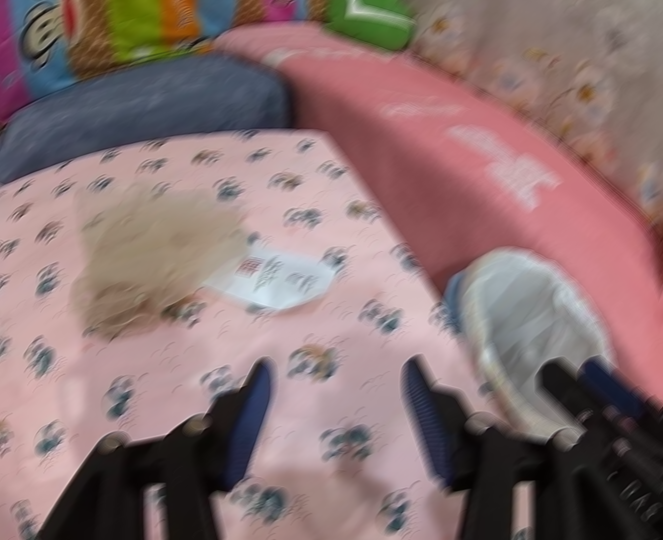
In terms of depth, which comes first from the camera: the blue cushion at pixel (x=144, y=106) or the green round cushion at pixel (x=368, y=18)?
the blue cushion
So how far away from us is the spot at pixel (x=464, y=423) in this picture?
7.4 centimeters
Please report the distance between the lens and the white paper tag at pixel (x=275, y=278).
26.0 centimeters
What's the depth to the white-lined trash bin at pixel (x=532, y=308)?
39.6 centimeters
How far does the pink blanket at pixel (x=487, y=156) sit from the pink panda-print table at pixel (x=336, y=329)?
43.0 centimeters
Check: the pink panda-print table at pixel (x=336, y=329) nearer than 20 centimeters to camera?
no
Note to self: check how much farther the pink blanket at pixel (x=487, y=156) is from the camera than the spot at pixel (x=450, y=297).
14.2 centimeters
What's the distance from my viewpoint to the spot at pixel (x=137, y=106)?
47.6 centimeters
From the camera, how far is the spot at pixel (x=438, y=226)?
50.1 centimeters
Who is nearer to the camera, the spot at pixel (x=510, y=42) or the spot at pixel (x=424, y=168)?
the spot at pixel (x=424, y=168)
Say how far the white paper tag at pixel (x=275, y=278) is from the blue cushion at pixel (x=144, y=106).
52.5 centimeters
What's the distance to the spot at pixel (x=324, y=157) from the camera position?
43.4 centimeters
